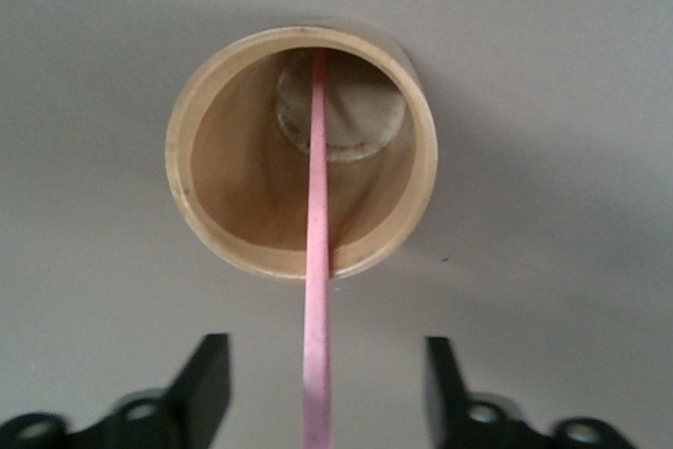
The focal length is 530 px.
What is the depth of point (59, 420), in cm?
11.0
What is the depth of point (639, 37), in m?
0.264
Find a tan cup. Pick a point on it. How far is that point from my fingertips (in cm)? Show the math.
Where the fingertips would meet: at (330, 362), depth ≈ 16.4 cm
Tan cup: at (238, 138), depth ≈ 21.0 cm
Forward = object depth - fingertip depth = 21.0 - 16.4 = 4.6 cm
Right of the fingertips ≈ -3.9 cm
Down from the fingertips ≈ -7.2 cm
Distance = √(forward² + right² + down²) = √(4.6² + (-3.9)² + (-7.2)²) = 9.4 cm
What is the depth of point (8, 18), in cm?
28.0
